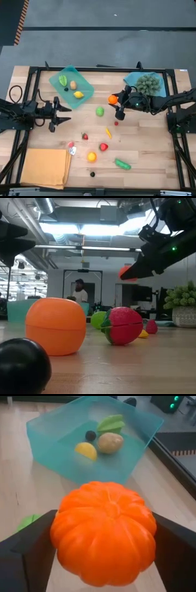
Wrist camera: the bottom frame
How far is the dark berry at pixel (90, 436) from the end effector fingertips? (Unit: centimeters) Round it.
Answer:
~31cm
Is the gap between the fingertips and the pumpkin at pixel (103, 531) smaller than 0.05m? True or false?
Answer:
True
